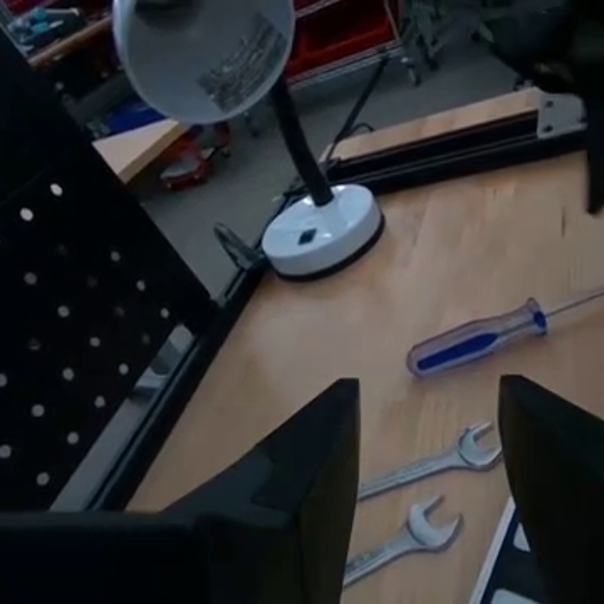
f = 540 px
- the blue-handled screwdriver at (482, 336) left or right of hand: right
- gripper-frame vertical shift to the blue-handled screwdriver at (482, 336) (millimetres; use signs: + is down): 86
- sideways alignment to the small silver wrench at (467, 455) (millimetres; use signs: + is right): 42
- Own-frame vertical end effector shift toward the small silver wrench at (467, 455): down
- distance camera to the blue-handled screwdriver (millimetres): 361
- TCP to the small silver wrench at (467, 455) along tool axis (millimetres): 171
